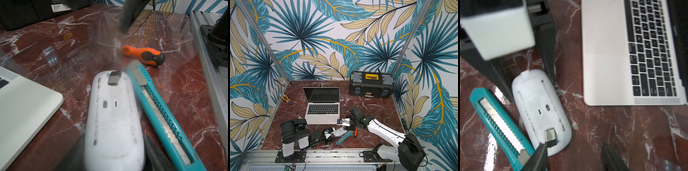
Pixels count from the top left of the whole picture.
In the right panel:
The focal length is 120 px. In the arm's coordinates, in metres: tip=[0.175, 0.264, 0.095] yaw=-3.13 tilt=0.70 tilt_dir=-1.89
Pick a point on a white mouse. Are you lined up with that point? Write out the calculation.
White mouse: at (540, 110)
Spot straight below the gripper: (562, 133)
Offset right in the image: about -0.030 m
Offset up in the image: about 0.027 m
Image right, in the arm's axes = (cos(yaw), sin(yaw)) = (cos(-3.13), sin(-3.13)) = (-1.000, -0.012)
Image up, in the arm's axes = (-sin(yaw), cos(yaw)) = (0.012, -1.000)
Move = offset right * image right + offset up * image up = -0.030 * (-1.000, -0.012) + 0.027 * (0.012, -1.000) = (0.030, -0.027) m
New position = tip + move = (0.175, 0.264) + (0.030, -0.027) = (0.205, 0.237) m
Distance to move = sqrt(0.030^2 + (-0.027)^2) = 0.040 m
Lined up (within 0.02 m)? 0.040 >= 0.02, so no
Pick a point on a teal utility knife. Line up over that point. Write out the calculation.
Teal utility knife: at (501, 123)
Spot straight below the gripper: (562, 133)
Offset right in the image: about -0.081 m
Offset up in the image: about 0.011 m
Image right, in the arm's axes = (cos(yaw), sin(yaw)) = (cos(-3.13), sin(-3.13)) = (-1.000, -0.012)
Image up, in the arm's axes = (-sin(yaw), cos(yaw)) = (0.012, -1.000)
Move = offset right * image right + offset up * image up = -0.081 * (-1.000, -0.012) + 0.011 * (0.012, -1.000) = (0.081, -0.010) m
New position = tip + move = (0.175, 0.264) + (0.081, -0.010) = (0.256, 0.254) m
Distance to move = sqrt(0.081^2 + (-0.010)^2) = 0.082 m
Already lined up (within 0.02 m)? 0.082 >= 0.02, so no
